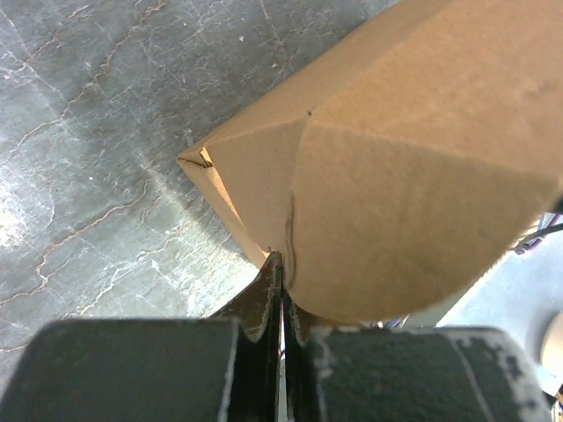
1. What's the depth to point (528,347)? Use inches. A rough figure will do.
The depth of point (528,347) is 22 in.
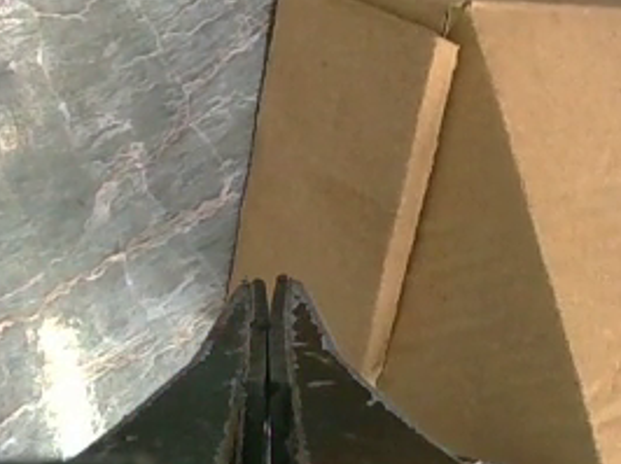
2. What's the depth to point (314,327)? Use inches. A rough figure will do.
The depth of point (314,327) is 5 in.
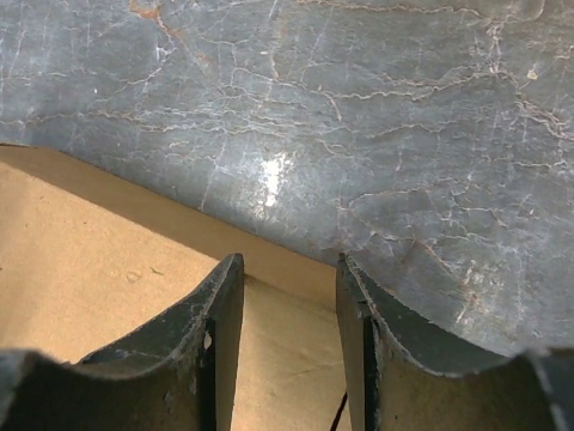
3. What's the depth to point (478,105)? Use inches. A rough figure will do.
The depth of point (478,105) is 7 in.
